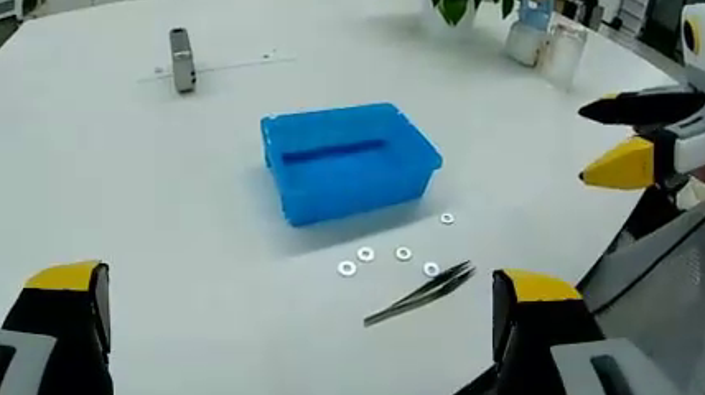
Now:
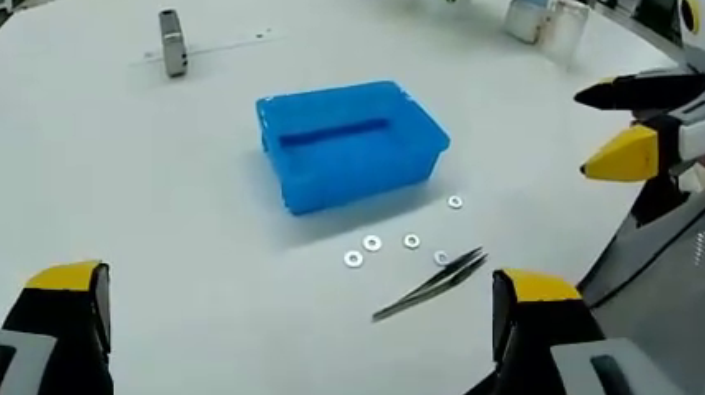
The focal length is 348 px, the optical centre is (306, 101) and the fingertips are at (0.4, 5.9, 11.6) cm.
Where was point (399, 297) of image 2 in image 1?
[389, 304]
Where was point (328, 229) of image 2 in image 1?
[325, 240]
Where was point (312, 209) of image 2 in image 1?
[310, 221]
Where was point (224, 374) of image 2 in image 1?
[221, 373]
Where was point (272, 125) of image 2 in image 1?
[275, 143]
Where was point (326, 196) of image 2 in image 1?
[324, 210]
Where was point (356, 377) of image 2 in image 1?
[346, 379]
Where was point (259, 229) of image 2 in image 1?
[259, 240]
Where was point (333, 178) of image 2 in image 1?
[331, 194]
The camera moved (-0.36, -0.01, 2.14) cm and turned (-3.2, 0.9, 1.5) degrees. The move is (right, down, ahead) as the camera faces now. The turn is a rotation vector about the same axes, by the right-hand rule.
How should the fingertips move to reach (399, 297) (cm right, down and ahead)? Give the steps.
Match in image 1: (389, 304)
Lens distortion: too large to triangulate
Estimated depth ~ 23.7 cm
Right of the camera ~ 7.3 cm
Down from the camera ~ 15.6 cm
Offset = (right, down, depth) - fingertips = (7.3, 15.6, 23.7) - (0.4, 5.9, 11.6) = (6.9, 9.7, 12.1) cm
If I closed now, would that point be between the fingertips? no
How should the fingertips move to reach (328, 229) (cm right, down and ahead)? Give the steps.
Match in image 1: (325, 240)
Lens distortion: too large to triangulate
Estimated depth ~ 29.3 cm
Right of the camera ~ 1.9 cm
Down from the camera ~ 11.4 cm
Offset = (right, down, depth) - fingertips = (1.9, 11.4, 29.3) - (0.4, 5.9, 11.6) = (1.5, 5.5, 17.7) cm
If I closed now, would that point be between the fingertips? no
